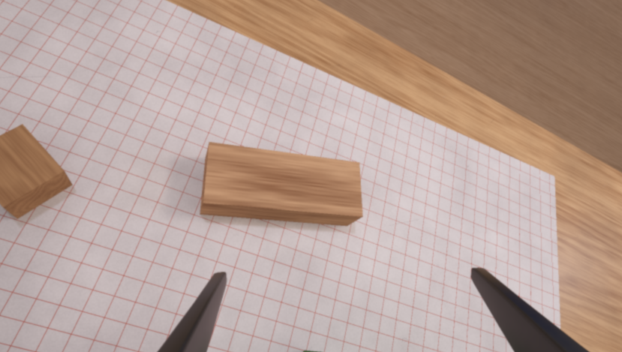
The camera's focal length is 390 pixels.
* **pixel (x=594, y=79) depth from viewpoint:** 211 cm
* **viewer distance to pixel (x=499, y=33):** 197 cm
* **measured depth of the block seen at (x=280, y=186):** 22 cm
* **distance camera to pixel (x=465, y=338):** 25 cm
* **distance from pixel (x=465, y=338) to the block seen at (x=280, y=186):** 15 cm
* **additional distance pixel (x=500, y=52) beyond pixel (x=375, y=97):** 162 cm
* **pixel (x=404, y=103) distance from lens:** 30 cm
